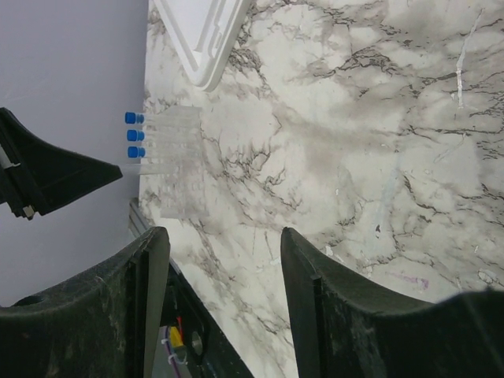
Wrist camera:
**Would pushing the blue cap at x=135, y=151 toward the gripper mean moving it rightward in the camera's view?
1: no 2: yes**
2

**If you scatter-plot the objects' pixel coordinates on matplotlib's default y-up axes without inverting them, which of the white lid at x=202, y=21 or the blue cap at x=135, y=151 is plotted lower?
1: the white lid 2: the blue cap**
1

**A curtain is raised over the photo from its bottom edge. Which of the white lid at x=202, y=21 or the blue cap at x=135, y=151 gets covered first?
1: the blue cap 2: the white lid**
1

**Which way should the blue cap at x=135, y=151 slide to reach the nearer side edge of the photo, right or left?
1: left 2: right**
1

